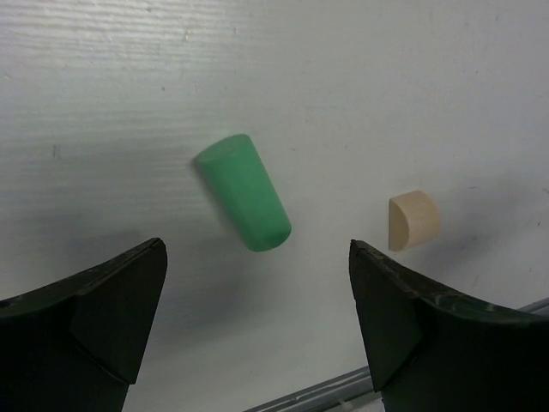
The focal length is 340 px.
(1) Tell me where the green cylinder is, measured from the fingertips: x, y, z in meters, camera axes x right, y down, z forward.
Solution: (-0.007, -0.020, 0.025)
